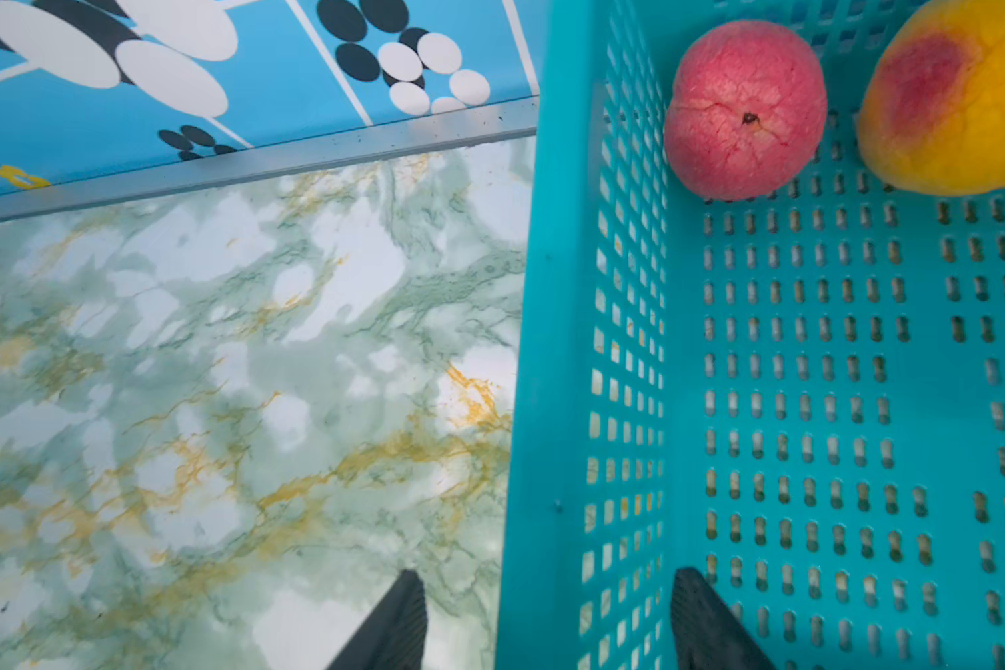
Would turning the camera left swing it toward or away from the teal basket near <833, 398>?
[a] away from
[b] toward
a
Were the teal basket near <833, 398> exchanged with an item placed at the very middle of the picture, in which direction, left or right, would the teal basket near <833, 398> be carried?
[a] left
[b] right
a
